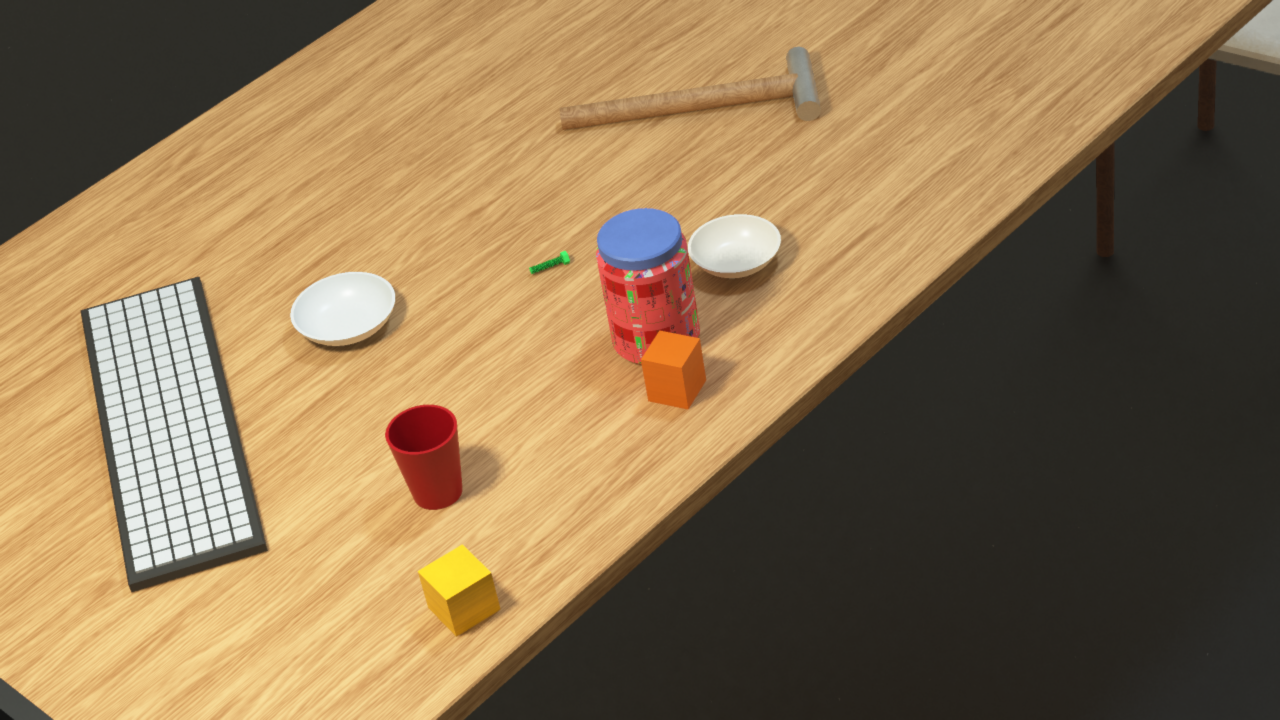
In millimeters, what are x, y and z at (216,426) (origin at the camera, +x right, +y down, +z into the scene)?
(-417, 66, 2257)

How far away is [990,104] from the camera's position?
2514 mm

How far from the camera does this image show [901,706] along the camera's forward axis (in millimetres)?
3059

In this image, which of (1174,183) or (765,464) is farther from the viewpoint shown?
(1174,183)

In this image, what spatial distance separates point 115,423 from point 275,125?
0.53 meters

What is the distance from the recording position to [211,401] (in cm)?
228.5

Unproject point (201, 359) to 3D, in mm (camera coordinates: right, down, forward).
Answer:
(-447, -1, 2336)

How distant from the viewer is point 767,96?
2.56 m

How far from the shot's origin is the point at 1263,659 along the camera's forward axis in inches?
119.56

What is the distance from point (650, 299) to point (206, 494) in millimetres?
462

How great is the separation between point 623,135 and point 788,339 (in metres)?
0.41

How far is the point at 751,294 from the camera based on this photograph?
232.3cm

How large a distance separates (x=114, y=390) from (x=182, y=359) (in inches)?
2.95

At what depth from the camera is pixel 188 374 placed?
2321 millimetres

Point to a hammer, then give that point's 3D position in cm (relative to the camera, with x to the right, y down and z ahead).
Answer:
[707,97], at (7.5, -29.4, 256.2)

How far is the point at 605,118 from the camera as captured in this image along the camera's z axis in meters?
2.57

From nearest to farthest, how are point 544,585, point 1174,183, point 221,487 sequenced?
point 544,585 < point 221,487 < point 1174,183

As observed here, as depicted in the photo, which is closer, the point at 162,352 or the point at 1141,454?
the point at 162,352

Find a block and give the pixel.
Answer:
[673,369]
